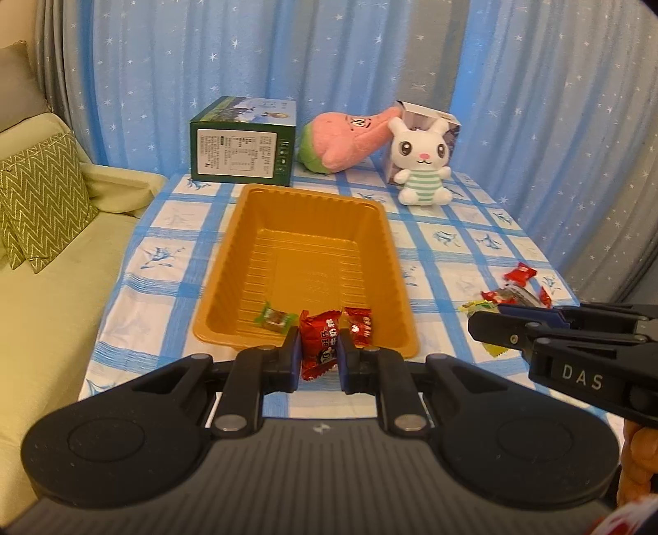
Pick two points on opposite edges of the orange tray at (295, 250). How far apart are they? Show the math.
Actual size ≈ 21.3 cm
Edges: (214, 264), (400, 274)
Apparent size = sqrt((400 - 214)^2 + (274 - 264)^2) = 186 px
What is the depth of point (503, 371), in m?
0.338
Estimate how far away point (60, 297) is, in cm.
66.5
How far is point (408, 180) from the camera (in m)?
0.592
